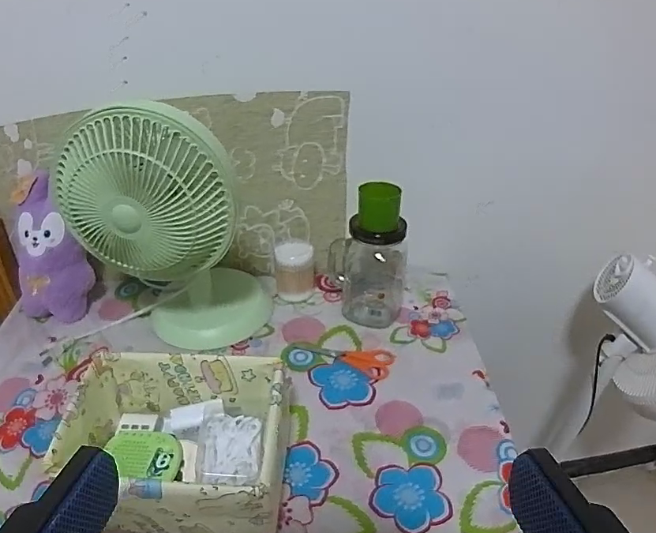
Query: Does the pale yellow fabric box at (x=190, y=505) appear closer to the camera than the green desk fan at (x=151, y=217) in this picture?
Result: Yes
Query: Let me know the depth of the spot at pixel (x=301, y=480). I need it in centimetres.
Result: That's 44.2 cm.
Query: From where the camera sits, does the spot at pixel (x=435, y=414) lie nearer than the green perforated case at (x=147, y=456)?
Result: No
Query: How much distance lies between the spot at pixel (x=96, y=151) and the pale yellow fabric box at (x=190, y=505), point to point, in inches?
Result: Somewhere around 13.3 in.
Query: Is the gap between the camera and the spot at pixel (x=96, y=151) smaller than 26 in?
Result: Yes
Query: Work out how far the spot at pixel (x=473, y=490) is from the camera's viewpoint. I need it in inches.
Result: The depth is 16.9 in.
